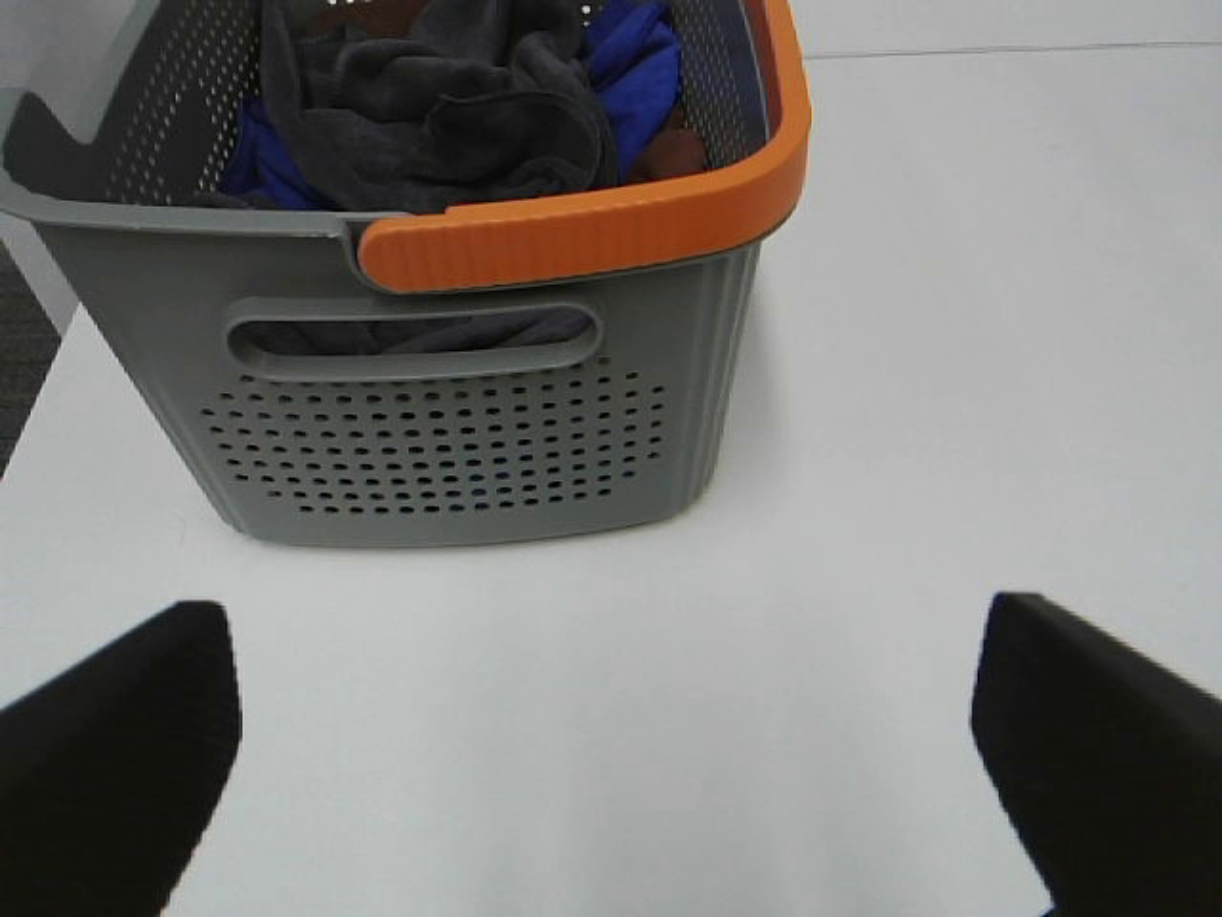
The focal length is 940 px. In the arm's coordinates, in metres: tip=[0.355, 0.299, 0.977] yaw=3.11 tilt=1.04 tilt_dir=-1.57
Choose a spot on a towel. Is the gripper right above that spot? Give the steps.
Towel: at (440, 107)
Where the gripper would land: below the picture
Error right in the picture ≈ -0.088 m
Error up in the picture ≈ 0.367 m
Picture right, in the arm's axes = (cos(yaw), sin(yaw)) = (cos(3.11), sin(3.11)) = (-1.000, 0.032)
Picture up, in the arm's axes = (-sin(yaw), cos(yaw)) = (-0.032, -1.000)
Move = error right · picture right + error up · picture up = -0.088 · (-1.000, 0.032) + 0.367 · (-0.032, -1.000) = (0.076, -0.370) m
Target = tip + move = (0.355, 0.299) + (0.076, -0.370) = (0.431, -0.071) m
Distance to move = √(0.076² + (-0.370)²) = 0.378 m
Lined up (within 0.02 m)? 0.378 ≥ 0.02, so no
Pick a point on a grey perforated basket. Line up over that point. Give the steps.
Grey perforated basket: at (459, 421)
Where the gripper would land: below the picture
Error right in the picture ≈ -0.057 m
Error up in the picture ≈ 0.163 m
Picture right, in the arm's axes = (cos(yaw), sin(yaw)) = (cos(3.11), sin(3.11)) = (-1.000, 0.032)
Picture up, in the arm's axes = (-sin(yaw), cos(yaw)) = (-0.032, -1.000)
Move = error right · picture right + error up · picture up = -0.057 · (-1.000, 0.032) + 0.163 · (-0.032, -1.000) = (0.052, -0.165) m
Target = tip + move = (0.355, 0.299) + (0.052, -0.165) = (0.407, 0.134) m
Distance to move = √(0.052² + (-0.165)²) = 0.173 m
Lined up to begin with (within 0.02 m)? 0.173 ≥ 0.02, so no
